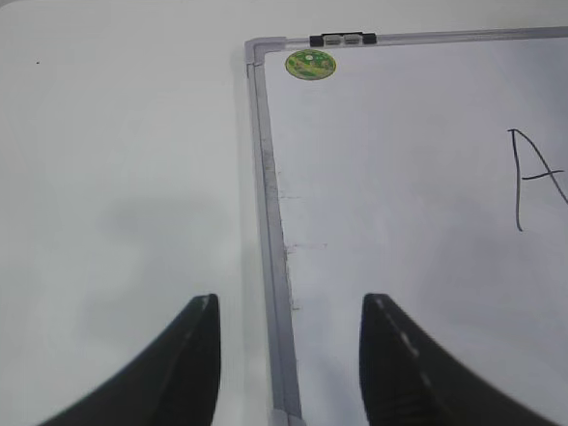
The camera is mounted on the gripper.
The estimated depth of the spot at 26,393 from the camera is 12.2 inches.
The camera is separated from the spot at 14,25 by 22.3 inches.
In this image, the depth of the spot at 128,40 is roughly 21.6 inches.
